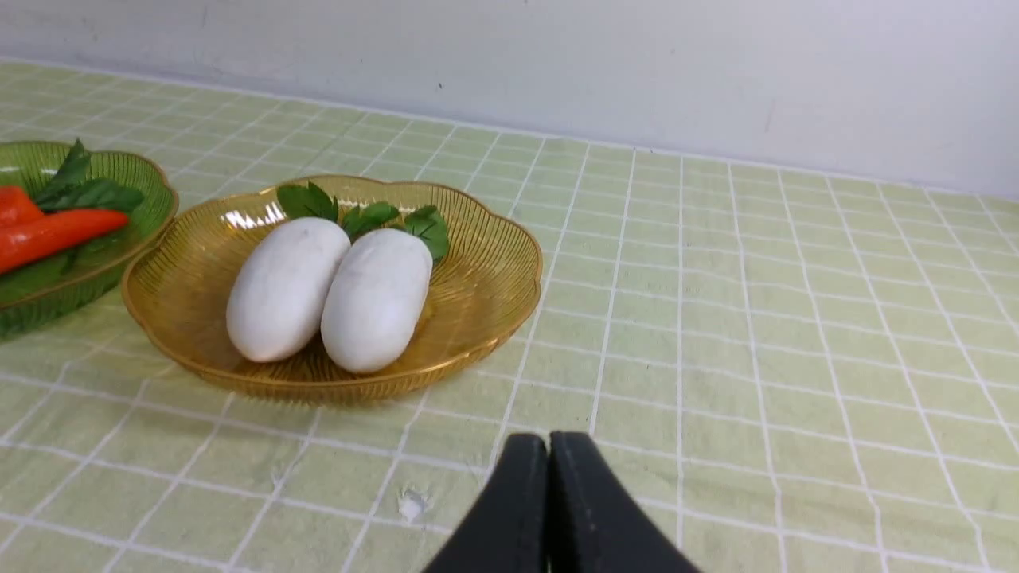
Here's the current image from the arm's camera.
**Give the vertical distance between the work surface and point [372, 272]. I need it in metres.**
0.053

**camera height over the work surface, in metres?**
0.278

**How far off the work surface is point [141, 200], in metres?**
0.022

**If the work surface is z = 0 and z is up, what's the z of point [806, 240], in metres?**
0.000

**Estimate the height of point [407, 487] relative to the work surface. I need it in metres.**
0.000

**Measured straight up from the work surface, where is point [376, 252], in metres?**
0.053

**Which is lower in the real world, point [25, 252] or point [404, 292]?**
point [25, 252]

